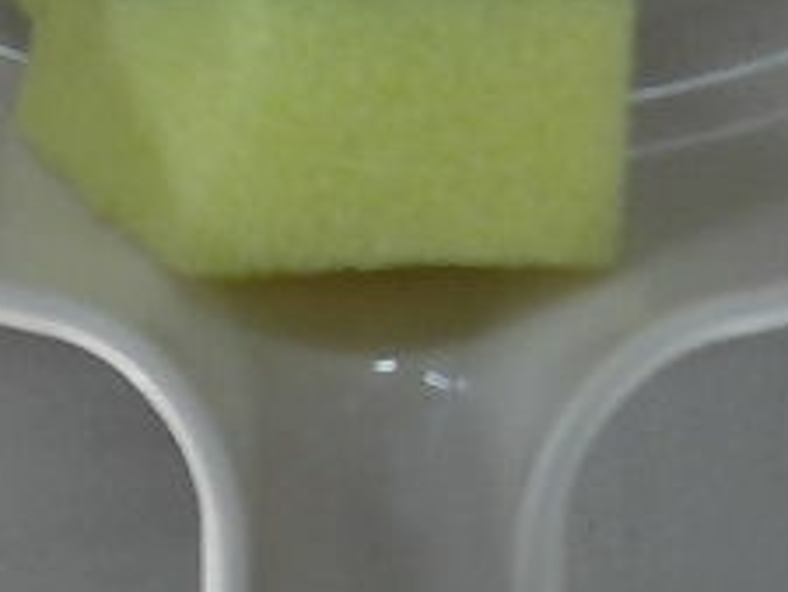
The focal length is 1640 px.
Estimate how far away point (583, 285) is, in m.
0.15
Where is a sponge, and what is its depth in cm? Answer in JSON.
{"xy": [306, 68], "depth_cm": 14.3}
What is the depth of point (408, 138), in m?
0.14
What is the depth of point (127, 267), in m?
0.15
